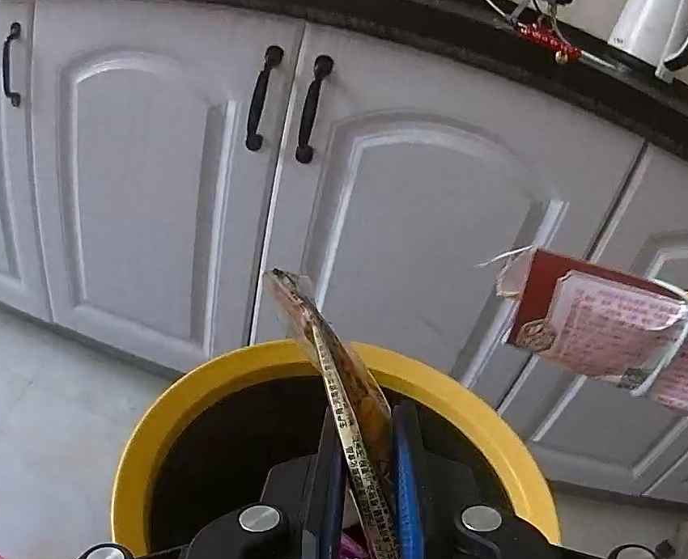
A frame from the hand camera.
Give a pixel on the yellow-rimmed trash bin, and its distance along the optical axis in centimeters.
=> <514, 464>, 31.2 centimetres
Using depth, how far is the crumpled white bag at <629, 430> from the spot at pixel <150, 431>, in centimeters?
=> Not in frame.
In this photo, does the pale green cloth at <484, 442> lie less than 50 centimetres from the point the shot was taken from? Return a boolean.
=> Not found.
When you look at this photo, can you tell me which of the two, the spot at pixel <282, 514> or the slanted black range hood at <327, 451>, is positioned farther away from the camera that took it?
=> Not visible.
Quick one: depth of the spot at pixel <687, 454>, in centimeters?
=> 70.8
